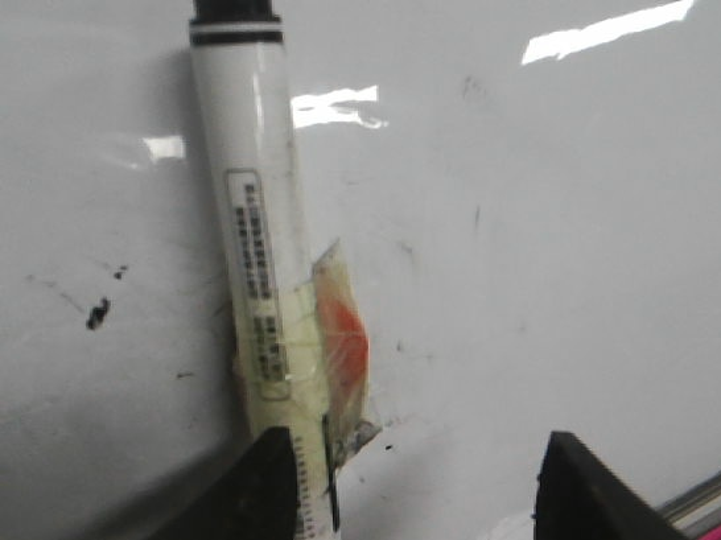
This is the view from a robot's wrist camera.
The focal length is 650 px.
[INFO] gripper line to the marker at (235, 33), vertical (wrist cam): Up 73 mm.
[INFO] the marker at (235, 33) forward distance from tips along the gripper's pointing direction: 6 mm.
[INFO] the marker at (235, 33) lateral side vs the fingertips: Left.
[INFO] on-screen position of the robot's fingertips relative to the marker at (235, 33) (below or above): Below.
